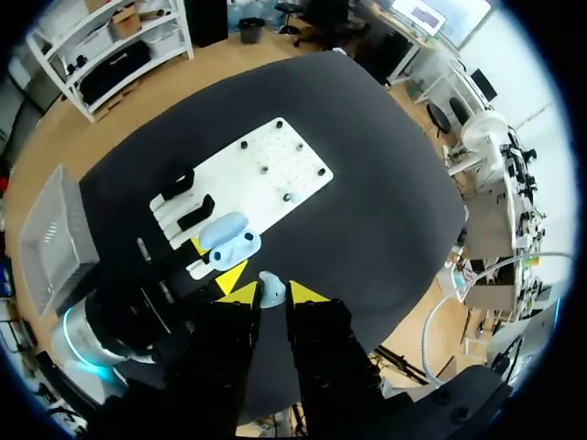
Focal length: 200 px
distance camera to the spot at <236, 144>: 0.325 meters.
the board at pixel <267, 169> depth estimate: 0.311 meters.
nearer the camera, the case at pixel <230, 238> or the spot at <437, 170>: The case at pixel <230, 238>.
real distance the spot at <171, 244> to the case at pixel <230, 238>: 0.176 meters.
the spot at <171, 244> camera depth: 0.277 meters.
